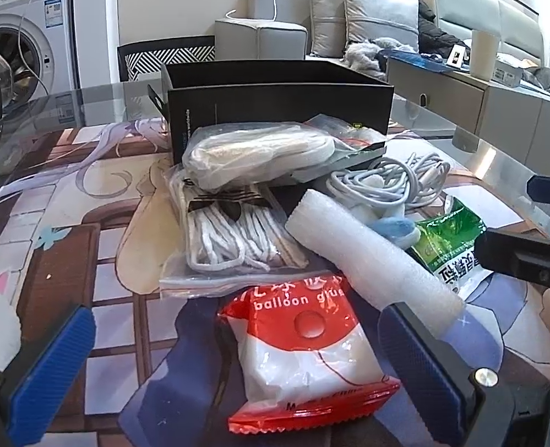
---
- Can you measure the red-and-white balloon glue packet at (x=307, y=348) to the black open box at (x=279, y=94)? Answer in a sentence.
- The distance from the red-and-white balloon glue packet at (x=307, y=348) to the black open box at (x=279, y=94) is 16.8 centimeters.
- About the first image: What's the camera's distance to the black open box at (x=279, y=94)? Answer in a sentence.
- The distance between the lens and the black open box at (x=279, y=94) is 21.8 centimeters.
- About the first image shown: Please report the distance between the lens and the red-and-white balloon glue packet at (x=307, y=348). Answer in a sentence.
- Along the camera's viewing axis, the red-and-white balloon glue packet at (x=307, y=348) is 11.4 centimeters out.
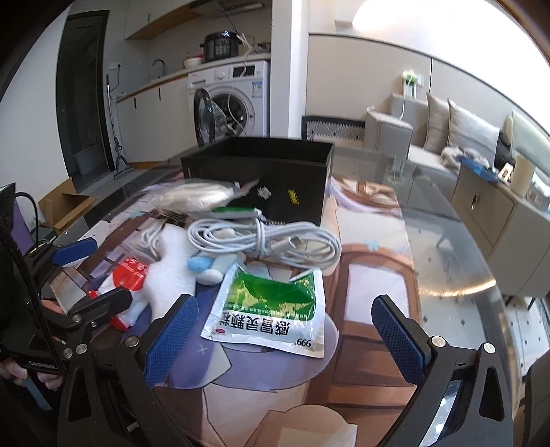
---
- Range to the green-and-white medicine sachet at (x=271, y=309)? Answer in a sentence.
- The distance from the camera to the green-and-white medicine sachet at (x=271, y=309) is 13.9 centimeters.
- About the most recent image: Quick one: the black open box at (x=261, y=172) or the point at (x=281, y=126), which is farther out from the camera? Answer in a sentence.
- In terms of distance to the camera, between the point at (x=281, y=126) and the black open box at (x=261, y=172) the larger belongs to the point at (x=281, y=126).
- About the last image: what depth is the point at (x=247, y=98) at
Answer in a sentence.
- The point at (x=247, y=98) has a depth from the camera of 110.6 centimeters.
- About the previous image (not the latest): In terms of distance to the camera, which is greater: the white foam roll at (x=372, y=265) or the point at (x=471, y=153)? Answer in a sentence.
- Looking at the white foam roll at (x=372, y=265) and the point at (x=471, y=153), the one further back is the point at (x=471, y=153).
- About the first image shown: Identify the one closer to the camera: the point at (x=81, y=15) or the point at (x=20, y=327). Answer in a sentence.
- Between the point at (x=81, y=15) and the point at (x=20, y=327), the one more in the foreground is the point at (x=20, y=327).
